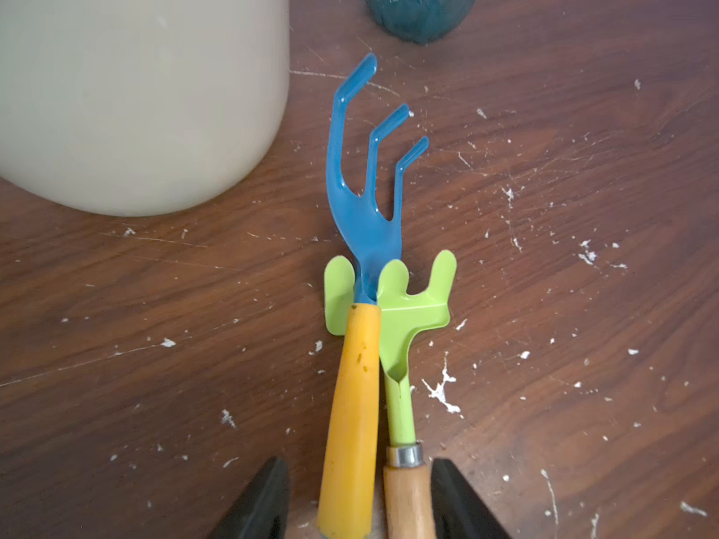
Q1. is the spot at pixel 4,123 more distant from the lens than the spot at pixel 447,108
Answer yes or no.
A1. No.

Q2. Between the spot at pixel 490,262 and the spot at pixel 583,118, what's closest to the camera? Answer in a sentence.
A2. Between the spot at pixel 490,262 and the spot at pixel 583,118, the lens is nearest to the spot at pixel 490,262.

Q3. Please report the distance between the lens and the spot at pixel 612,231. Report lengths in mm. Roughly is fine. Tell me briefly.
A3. The spot at pixel 612,231 is at a depth of 229mm.

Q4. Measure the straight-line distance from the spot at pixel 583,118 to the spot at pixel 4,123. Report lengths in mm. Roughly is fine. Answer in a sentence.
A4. The spot at pixel 4,123 lies at a distance from the spot at pixel 583,118 of about 352mm.

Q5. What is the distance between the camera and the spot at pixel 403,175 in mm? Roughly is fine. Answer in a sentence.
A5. From the lens, the spot at pixel 403,175 is about 215mm away.

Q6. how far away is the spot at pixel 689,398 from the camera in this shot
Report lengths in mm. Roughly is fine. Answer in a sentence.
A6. The spot at pixel 689,398 has a depth from the camera of 196mm.

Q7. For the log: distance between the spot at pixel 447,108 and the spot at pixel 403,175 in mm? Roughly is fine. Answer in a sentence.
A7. Measured in 3D, the distance from the spot at pixel 447,108 to the spot at pixel 403,175 is 72mm.

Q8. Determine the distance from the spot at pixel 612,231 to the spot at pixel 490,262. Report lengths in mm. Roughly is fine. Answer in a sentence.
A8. The estimated distance from the spot at pixel 490,262 to the spot at pixel 612,231 is 106mm.

